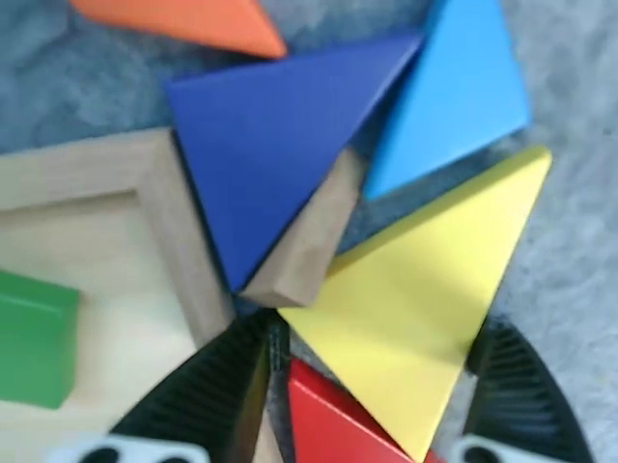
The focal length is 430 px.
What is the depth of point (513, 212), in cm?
8.9
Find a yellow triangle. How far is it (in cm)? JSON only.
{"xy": [396, 317], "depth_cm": 10.4}
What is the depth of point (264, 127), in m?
0.08
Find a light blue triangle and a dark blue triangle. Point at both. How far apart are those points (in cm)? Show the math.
Light blue triangle: pixel (462, 100), depth ≈ 7.9 cm
Dark blue triangle: pixel (265, 129), depth ≈ 8.0 cm
Difference across the image ≈ 3.6 cm
Depth difference = 8.0 - 7.9 = 0.1 cm
Straight-line distance = √(difference across the image² + depth difference²) = √(3.6² + 0.1²) = 3.6 cm
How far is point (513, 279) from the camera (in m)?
0.11
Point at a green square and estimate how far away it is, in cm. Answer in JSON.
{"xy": [37, 309], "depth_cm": 10.0}
